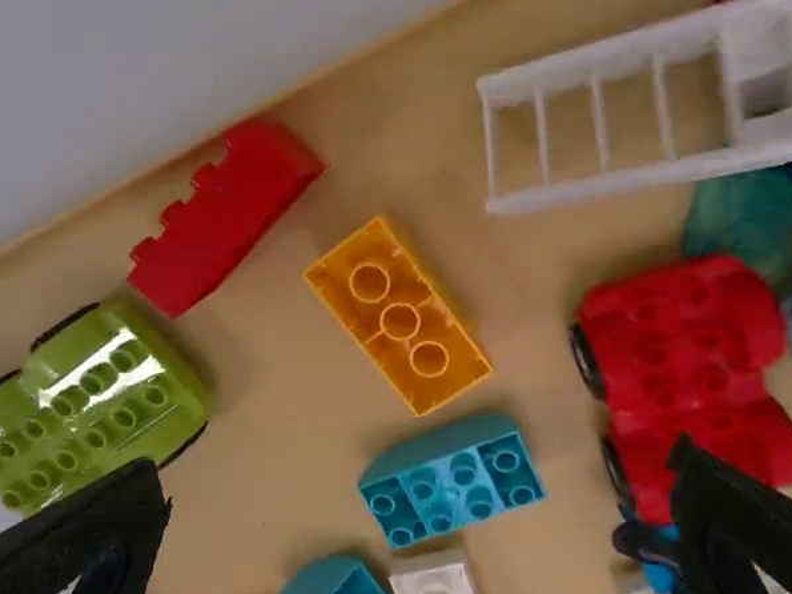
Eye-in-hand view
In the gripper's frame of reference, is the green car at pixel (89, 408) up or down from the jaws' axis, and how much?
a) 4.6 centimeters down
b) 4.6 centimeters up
a) 4.6 centimeters down
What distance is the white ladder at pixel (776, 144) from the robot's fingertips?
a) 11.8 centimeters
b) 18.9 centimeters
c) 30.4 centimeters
a) 11.8 centimeters
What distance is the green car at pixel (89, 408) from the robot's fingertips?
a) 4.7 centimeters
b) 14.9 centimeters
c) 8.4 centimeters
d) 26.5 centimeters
b) 14.9 centimeters
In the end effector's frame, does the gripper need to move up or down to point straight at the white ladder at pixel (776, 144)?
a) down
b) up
b) up
